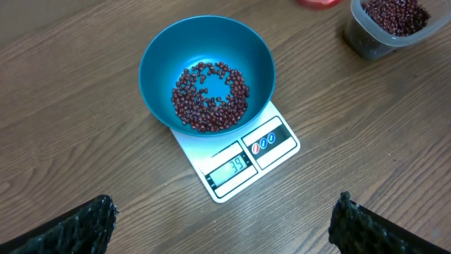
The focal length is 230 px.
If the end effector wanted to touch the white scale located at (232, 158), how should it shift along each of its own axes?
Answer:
1 cm right, 11 cm down, 21 cm forward
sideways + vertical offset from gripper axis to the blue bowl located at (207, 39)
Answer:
3 cm left, 4 cm up
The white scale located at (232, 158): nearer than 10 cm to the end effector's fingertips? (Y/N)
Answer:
N
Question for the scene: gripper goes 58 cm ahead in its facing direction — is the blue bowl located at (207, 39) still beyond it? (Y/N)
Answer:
N
